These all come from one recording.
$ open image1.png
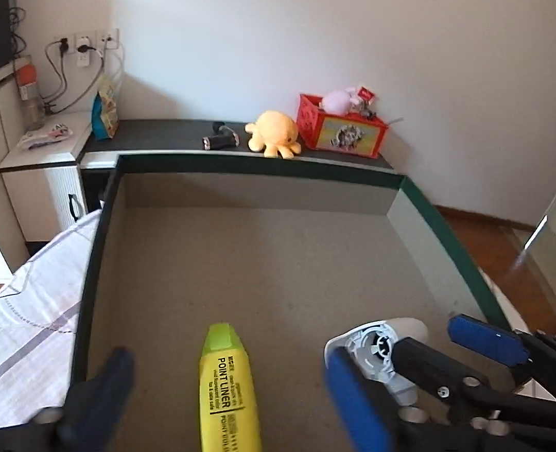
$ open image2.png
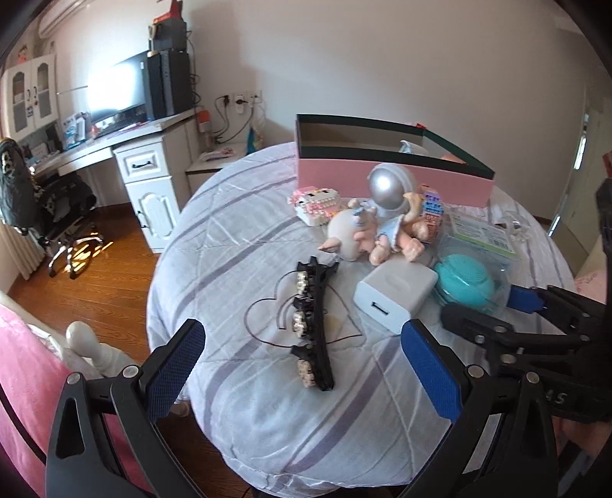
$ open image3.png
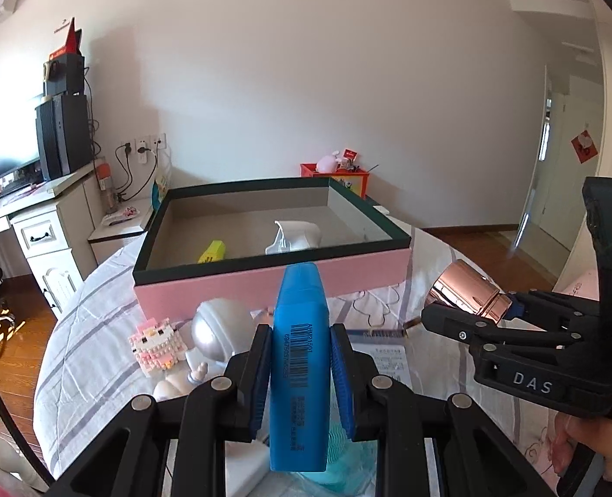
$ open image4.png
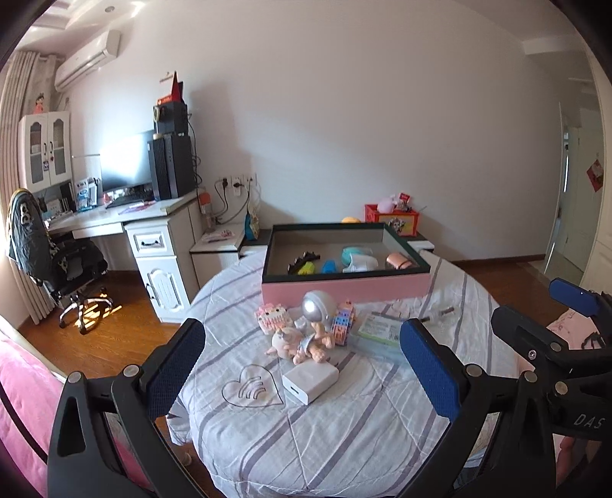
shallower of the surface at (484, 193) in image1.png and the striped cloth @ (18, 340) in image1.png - The striped cloth @ (18, 340) in image1.png.
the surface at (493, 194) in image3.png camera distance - 82.8 inches.
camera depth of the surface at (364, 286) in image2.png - 5.4 inches.
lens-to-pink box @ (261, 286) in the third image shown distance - 9.3 inches.
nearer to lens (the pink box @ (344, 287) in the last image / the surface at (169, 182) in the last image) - The pink box @ (344, 287) in the last image.
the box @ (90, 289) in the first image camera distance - 5.6 inches.
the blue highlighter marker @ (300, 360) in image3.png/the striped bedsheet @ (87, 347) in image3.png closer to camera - The blue highlighter marker.
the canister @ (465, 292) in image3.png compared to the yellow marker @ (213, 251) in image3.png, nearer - The canister.
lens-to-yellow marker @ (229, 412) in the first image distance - 5.0 inches.
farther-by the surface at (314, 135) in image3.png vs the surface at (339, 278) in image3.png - 44.9 inches.
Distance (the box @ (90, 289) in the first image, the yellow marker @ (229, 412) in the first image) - 3.8 inches.
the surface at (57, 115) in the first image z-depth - 37.5 inches.
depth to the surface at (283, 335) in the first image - 7.9 inches.
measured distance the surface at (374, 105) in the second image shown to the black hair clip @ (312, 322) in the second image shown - 59.0 inches.
